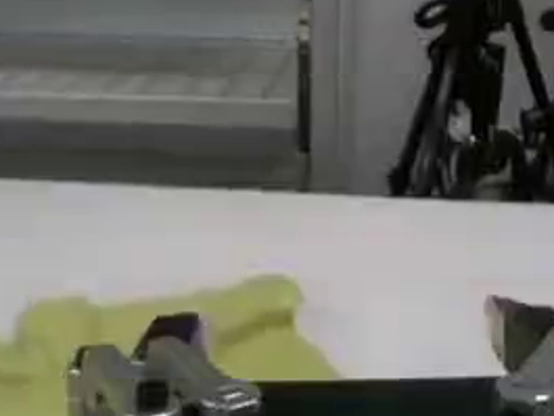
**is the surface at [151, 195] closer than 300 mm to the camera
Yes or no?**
No

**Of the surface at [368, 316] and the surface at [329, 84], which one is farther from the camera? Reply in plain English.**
My answer is the surface at [329, 84].

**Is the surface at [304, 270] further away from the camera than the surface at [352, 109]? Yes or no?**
No

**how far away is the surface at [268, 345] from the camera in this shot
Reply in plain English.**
The surface at [268, 345] sits about 356 mm away.

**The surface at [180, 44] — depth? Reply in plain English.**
It's roughly 1291 mm from the lens.

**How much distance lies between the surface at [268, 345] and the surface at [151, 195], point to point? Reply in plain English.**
About 219 mm, straight-line.

